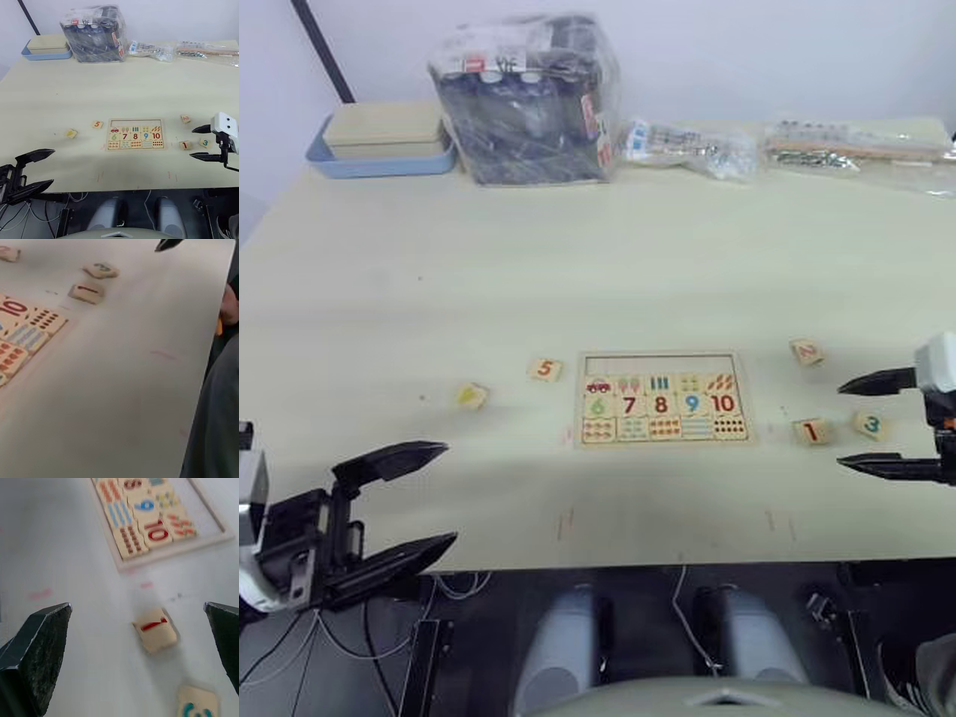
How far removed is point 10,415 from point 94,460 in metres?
0.056

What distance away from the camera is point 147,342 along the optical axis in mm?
411

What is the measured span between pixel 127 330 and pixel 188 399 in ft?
0.316

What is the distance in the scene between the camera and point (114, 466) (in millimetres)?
271

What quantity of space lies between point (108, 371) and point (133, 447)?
0.260ft

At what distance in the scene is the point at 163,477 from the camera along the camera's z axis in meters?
0.277

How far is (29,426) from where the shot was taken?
0.275 metres

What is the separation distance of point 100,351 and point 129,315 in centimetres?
8.5

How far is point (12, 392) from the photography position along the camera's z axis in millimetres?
295

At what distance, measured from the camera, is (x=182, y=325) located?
462 millimetres

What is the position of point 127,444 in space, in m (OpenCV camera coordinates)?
(0.004, 0.051, 0.289)

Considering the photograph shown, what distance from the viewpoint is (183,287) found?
55.2cm

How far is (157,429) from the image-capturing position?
1.022ft

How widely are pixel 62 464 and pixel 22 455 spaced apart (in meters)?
0.022

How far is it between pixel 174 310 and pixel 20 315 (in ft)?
0.563

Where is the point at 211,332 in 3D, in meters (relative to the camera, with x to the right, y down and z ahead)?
(0.087, -0.025, 0.467)

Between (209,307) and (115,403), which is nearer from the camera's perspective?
(115,403)

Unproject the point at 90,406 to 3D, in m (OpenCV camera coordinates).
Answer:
(-0.020, 0.031, 0.311)

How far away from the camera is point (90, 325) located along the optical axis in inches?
15.98
